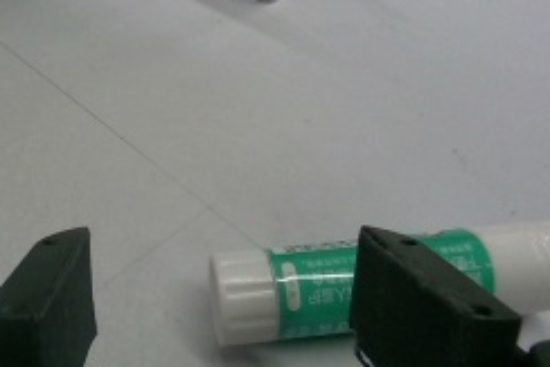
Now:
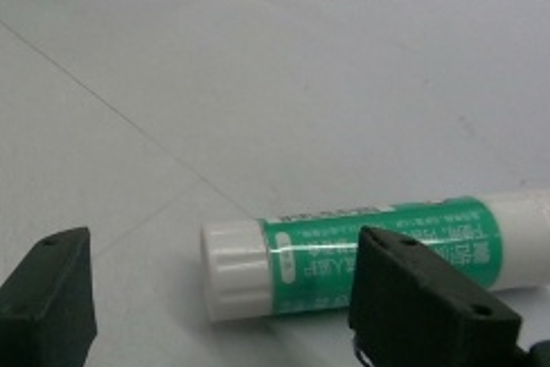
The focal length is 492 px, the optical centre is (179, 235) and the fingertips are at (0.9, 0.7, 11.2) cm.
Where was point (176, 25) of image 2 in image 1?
[183, 58]
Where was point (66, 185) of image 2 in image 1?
[79, 212]
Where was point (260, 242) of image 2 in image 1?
[267, 271]
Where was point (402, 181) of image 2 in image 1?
[400, 212]
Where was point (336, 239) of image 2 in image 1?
[339, 269]
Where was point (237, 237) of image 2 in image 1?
[245, 267]
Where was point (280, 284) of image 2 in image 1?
[286, 312]
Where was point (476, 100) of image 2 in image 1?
[468, 133]
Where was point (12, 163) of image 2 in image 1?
[26, 190]
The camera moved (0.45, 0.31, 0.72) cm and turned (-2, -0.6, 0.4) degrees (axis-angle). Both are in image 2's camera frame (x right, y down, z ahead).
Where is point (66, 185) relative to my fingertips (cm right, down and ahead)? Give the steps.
Match in image 1: (79, 212)
Lens distortion: small
Corrected for the turn = (79, 212) rotated by (2, 0.6, -0.4) degrees = (84, 196)
Parallax in x = 84 - 66 = 18 px
Pixels from centre = 84 - 179 = -95 px
Depth = (focal length · move right - pixels from centre · move ahead) / parallax = (492 · 0.45 - (-95) · 0.72) / 18 = (221.4 - (-68.4)) / 18 = 289.8 / 18 = 16.1 cm
Right of the camera = (x - centre x) · depth / focal length = (66 - 179) · 16.1 / 492 = -3.7 cm
Down from the camera = (y - centre y) · depth / focal length = (185 - 235) · 16.1 / 492 = -1.6 cm
Offset = (right, down, depth) - fingertips = (-3.7, -1.6, 16.1) - (0.9, 0.7, 11.2) = (-4.6, -2.3, 4.9) cm
Would closing now pinch that exact spot? no
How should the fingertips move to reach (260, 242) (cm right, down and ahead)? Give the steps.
Match in image 1: (267, 271)
Lens distortion: small
Corrected for the turn = (267, 271) rotated by (2, 0.6, -0.4) degrees = (272, 253)
Parallax in x = 272 - 260 = 12 px
Pixels from centre = 272 - 179 = 93 px
Depth = (focal length · move right - pixels from centre · move ahead) / parallax = (492 · 0.45 - 93 · 0.72) / 12 = (221.4 - 66.96) / 12 = 154.44 / 12 = 12.9 cm
Right of the camera = (x - centre x) · depth / focal length = (260 - 179) · 12.9 / 492 = 2.1 cm
Down from the camera = (y - centre y) · depth / focal length = (242 - 235) · 12.9 / 492 = 0.2 cm
Offset = (right, down, depth) - fingertips = (2.1, 0.2, 12.9) - (0.9, 0.7, 11.2) = (1.2, -0.5, 1.7) cm
Would closing now pinch that exact spot? no
